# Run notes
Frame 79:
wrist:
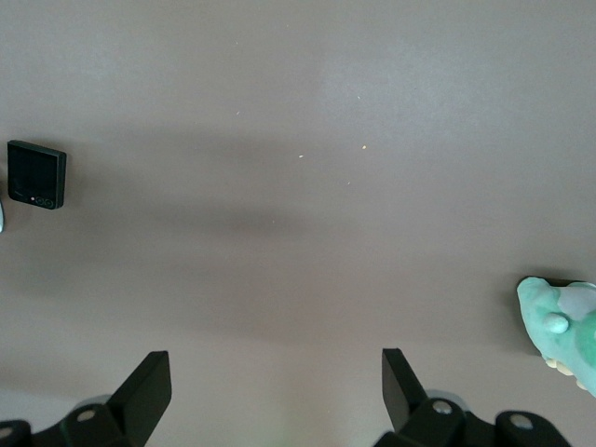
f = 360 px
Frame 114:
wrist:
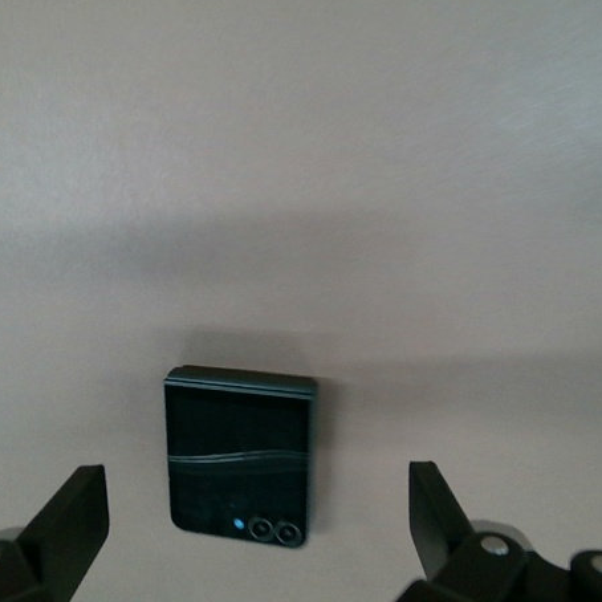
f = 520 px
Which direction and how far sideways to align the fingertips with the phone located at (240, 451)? 0.5 inches to the left
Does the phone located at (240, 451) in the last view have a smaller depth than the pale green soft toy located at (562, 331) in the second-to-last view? yes
